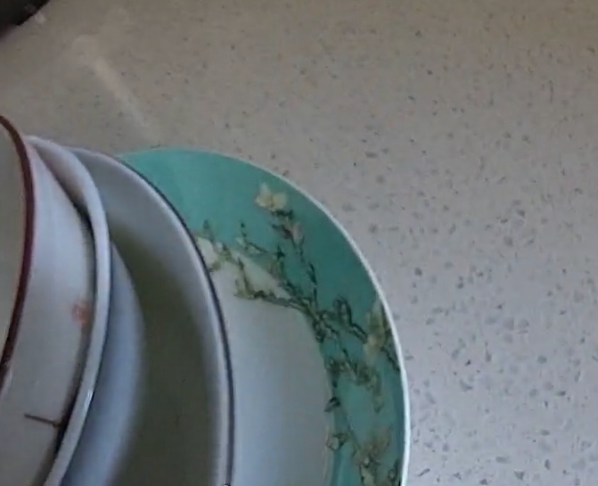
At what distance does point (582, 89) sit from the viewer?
20.7cm

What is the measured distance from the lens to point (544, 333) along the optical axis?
16.4 centimetres

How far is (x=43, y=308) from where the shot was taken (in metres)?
0.076

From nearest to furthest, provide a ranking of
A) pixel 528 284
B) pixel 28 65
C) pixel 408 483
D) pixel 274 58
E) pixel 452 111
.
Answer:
pixel 408 483 < pixel 528 284 < pixel 452 111 < pixel 274 58 < pixel 28 65

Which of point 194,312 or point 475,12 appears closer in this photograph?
point 194,312

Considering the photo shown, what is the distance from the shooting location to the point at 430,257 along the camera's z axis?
18.8cm

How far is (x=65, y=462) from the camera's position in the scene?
7.6 centimetres

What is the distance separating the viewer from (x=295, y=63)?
25.8 cm

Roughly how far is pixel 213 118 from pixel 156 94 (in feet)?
0.150

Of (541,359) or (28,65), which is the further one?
(28,65)

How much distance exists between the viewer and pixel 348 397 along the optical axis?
139 mm

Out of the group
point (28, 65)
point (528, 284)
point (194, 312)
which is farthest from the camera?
point (28, 65)

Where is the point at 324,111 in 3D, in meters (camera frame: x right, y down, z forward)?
(0.013, -0.058, 0.236)

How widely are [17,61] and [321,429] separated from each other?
36.4cm

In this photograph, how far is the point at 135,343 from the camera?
95 millimetres

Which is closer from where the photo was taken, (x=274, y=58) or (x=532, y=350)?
(x=532, y=350)

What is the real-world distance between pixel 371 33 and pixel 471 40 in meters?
0.048

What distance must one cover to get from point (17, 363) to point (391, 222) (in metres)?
0.151

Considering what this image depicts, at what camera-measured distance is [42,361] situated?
7.4 centimetres

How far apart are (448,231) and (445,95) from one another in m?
0.067

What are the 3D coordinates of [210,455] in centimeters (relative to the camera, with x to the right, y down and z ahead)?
(-1.5, 3.8, 9.2)

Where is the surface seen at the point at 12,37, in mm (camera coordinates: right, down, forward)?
(-222, -185, 391)

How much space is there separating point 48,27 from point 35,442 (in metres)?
0.391
